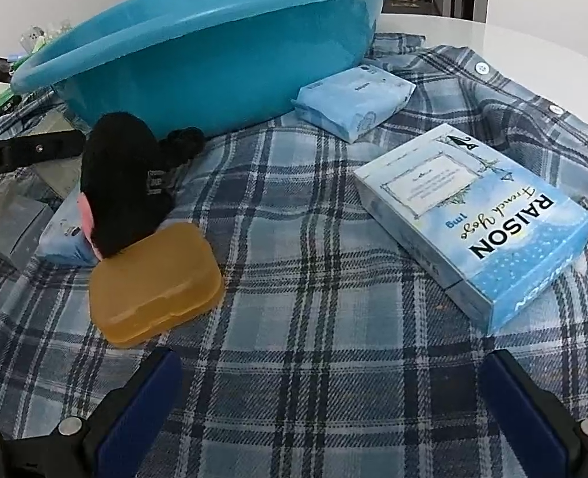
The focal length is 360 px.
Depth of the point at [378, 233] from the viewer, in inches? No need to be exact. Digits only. 6
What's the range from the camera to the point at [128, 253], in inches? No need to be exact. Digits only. 6
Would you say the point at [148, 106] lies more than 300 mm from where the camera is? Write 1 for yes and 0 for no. 0
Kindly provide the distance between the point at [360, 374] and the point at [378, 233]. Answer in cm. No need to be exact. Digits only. 6
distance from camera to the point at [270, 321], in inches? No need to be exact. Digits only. 5
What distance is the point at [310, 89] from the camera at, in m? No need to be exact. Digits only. 0.20
